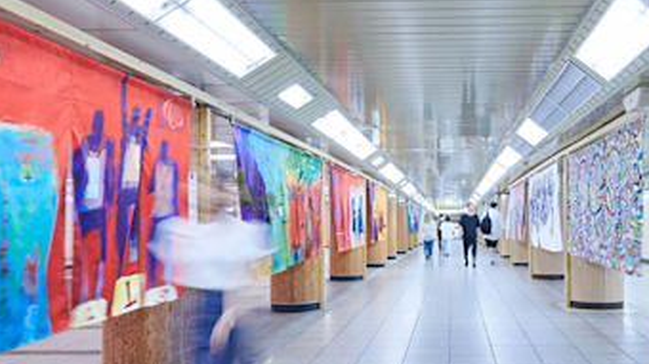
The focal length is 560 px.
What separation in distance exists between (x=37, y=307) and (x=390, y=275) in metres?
12.5

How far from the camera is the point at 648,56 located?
13.5 ft

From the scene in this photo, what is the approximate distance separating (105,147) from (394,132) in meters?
6.71

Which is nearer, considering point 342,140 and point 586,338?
point 586,338

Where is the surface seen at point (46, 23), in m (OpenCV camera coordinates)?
(-1.24, -0.72, 3.09)

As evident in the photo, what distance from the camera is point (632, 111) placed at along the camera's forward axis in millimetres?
5124

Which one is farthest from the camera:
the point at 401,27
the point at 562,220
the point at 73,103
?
the point at 562,220

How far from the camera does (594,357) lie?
5436mm

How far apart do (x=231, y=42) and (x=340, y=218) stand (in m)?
5.73

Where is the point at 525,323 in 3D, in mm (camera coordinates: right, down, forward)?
(2907, 2031, 7557)

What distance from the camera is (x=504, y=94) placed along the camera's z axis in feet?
22.2

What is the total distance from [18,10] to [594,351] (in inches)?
226

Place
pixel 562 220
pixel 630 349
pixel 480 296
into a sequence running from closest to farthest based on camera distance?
pixel 630 349
pixel 562 220
pixel 480 296

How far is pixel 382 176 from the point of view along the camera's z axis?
679 inches

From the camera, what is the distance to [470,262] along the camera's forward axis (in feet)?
61.4

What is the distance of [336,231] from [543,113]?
4301 mm

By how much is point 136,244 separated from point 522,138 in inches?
287

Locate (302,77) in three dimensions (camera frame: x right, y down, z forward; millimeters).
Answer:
(-151, -1045, 6042)

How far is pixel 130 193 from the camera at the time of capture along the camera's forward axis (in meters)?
3.84

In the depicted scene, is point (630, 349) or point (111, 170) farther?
point (630, 349)

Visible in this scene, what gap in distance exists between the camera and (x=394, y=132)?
9846mm

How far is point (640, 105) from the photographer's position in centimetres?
508

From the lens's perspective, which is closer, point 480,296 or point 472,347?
point 472,347
